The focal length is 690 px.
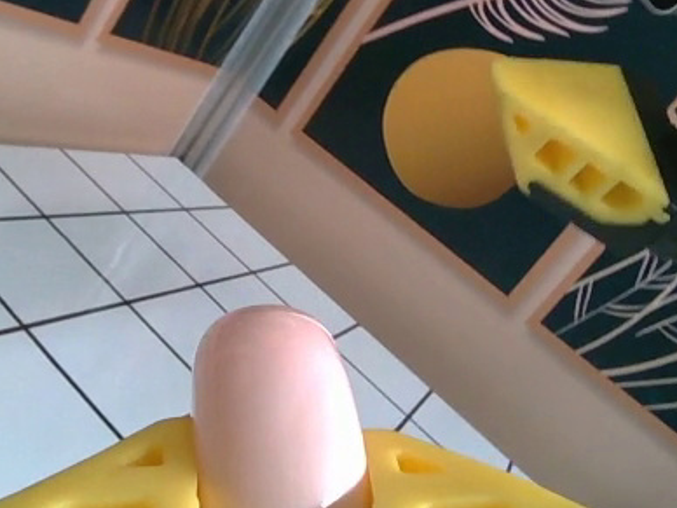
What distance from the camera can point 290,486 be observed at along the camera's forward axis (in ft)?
0.237

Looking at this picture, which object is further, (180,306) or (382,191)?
(382,191)

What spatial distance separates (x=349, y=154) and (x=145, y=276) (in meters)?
0.350

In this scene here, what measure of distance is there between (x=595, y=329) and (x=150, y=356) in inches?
18.87

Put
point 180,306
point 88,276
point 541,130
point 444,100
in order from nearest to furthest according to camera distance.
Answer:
point 541,130
point 88,276
point 180,306
point 444,100

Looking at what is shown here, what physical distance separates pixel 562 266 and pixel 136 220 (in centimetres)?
44.0

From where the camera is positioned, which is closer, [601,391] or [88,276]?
[88,276]

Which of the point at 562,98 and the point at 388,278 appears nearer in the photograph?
the point at 562,98

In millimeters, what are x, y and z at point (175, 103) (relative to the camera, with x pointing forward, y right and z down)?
(800, -195, -179)

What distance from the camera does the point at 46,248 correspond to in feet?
1.593

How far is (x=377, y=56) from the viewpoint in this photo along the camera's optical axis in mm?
797

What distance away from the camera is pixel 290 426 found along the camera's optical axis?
0.076 meters

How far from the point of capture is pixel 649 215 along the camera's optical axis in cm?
21.2

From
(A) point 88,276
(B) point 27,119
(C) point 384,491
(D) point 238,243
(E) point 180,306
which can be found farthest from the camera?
(D) point 238,243

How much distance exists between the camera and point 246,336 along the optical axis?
0.085 metres

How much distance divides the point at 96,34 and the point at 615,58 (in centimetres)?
51.4

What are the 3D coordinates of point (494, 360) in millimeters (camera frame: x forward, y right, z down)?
(776, 168, 115)

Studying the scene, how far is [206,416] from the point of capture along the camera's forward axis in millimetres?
79

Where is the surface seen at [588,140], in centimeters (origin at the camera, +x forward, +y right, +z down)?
(20.2, 7.1, -3.3)

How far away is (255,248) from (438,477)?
0.667 meters

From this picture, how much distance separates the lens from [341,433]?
0.079 m

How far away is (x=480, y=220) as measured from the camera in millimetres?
773
